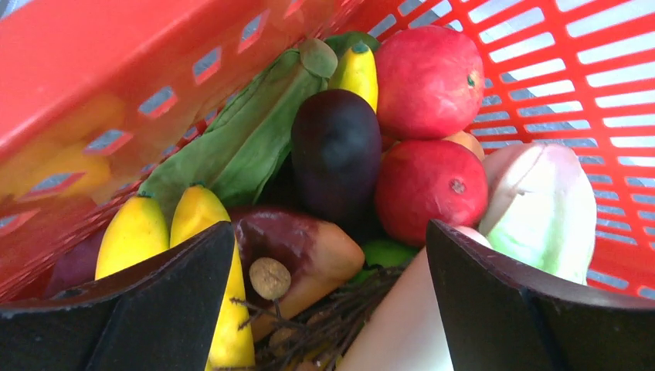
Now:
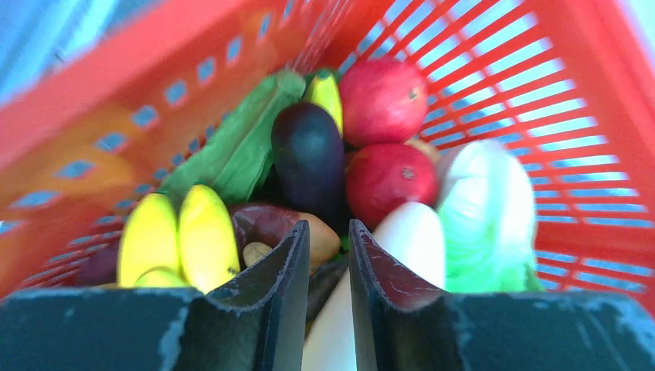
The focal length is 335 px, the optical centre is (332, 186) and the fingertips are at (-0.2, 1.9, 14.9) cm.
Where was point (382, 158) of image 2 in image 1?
[426, 164]
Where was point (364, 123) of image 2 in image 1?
[406, 113]
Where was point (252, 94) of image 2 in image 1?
[268, 71]
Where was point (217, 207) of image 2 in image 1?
[218, 217]
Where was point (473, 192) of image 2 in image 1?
[532, 212]
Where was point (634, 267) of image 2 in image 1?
out of view
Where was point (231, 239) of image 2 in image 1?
[235, 257]
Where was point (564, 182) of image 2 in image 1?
[636, 201]
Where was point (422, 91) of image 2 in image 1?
[481, 74]
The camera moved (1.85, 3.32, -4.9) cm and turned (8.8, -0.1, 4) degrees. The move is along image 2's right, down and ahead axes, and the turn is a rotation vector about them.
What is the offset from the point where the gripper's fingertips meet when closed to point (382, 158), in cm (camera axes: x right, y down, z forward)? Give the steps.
In image 1: (426, 164)
Lens distortion: small
With the camera's turn undone = (426, 164) rotated by (-8.8, 0.1, -4) degrees = (427, 209)
Shift in y = 209 - 158 = 51 px
Pixels from centre = 209 - 186 = 23 px
Depth = (focal length * move down - pixels from centre * move ahead) / shift = (335 * 3.32 - 23 * (-4.9)) / 51 = (1112.2 - (-112.7)) / 51 = 1224.9 / 51 = 24.0 cm
Right of the camera = (x - centre x) * depth / focal length = (382 - 332) * 24.0 / 335 = 3.6 cm
Down from the camera = (y - centre y) * depth / focal length = (158 - 186) * 24.0 / 335 = -2.0 cm
From the fingertips = (right, down, depth) - fingertips = (3.6, -2.0, 24.0) - (-0.2, 1.9, 14.9) = (3.8, -3.9, 9.1) cm
Between the fingers? no
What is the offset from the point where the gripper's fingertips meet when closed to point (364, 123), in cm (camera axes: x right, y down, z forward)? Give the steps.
In image 1: (406, 113)
Lens distortion: small
With the camera's turn undone = (406, 113) rotated by (-8.8, 0.1, -4) degrees = (402, 161)
Shift in x = 402 - 364 = 38 px
Pixels from centre = 402 - 332 = 70 px
Depth = (focal length * move right - pixels from centre * move ahead) / shift = (335 * 1.85 - 70 * (-4.9)) / 38 = (619.75 - (-343)) / 38 = 962.75 / 38 = 25.3 cm
Right of the camera = (x - centre x) * depth / focal length = (364 - 332) * 25.3 / 335 = 2.4 cm
Down from the camera = (y - centre y) * depth / focal length = (123 - 186) * 25.3 / 335 = -4.8 cm
From the fingertips = (right, down, depth) - fingertips = (2.4, -4.8, 25.3) - (-0.2, 1.9, 14.9) = (2.6, -6.7, 10.4) cm
Between the fingers? no
